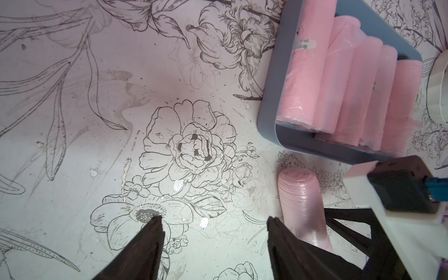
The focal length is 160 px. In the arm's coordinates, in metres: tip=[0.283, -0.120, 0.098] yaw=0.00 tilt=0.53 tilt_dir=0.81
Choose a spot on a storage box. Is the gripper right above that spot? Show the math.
Storage box: at (268, 97)
Going straight down, the gripper lands at: (187, 177)
Gap right in the picture ≈ 0.093 m
Gap up in the picture ≈ 0.085 m
Picture right, in the arm's axes = (cos(yaw), sin(yaw)) = (cos(0.00), sin(0.00)) = (1.000, 0.000)
Picture up, in the arm's axes = (-sin(yaw), cos(yaw)) = (0.000, 1.000)
Move = gap right * picture right + gap up * picture up = 0.093 * (1.000, 0.000) + 0.085 * (0.000, 1.000) = (0.093, 0.085) m
New position = tip + move = (0.283, -0.120) + (0.093, 0.085) = (0.376, -0.035) m
Length of the move = sqrt(0.093^2 + 0.085^2) = 0.126 m
Lined up (within 0.02 m)? 0.126 >= 0.02, so no
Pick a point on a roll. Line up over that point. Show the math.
Roll: at (300, 201)
Going straight down, the gripper lands at: (187, 177)
Gap right in the picture ≈ 0.134 m
Gap up in the picture ≈ -0.035 m
Picture right, in the arm's axes = (cos(yaw), sin(yaw)) = (cos(0.00), sin(0.00)) = (1.000, 0.000)
Picture up, in the arm's axes = (-sin(yaw), cos(yaw)) = (0.000, 1.000)
Move = gap right * picture right + gap up * picture up = 0.134 * (1.000, 0.000) + (-0.035) * (0.000, 1.000) = (0.134, -0.035) m
New position = tip + move = (0.283, -0.120) + (0.134, -0.035) = (0.417, -0.155) m
Length of the move = sqrt(0.134^2 + (-0.035)^2) = 0.138 m
Lined up to begin with (within 0.02 m)? 0.138 >= 0.02, so no
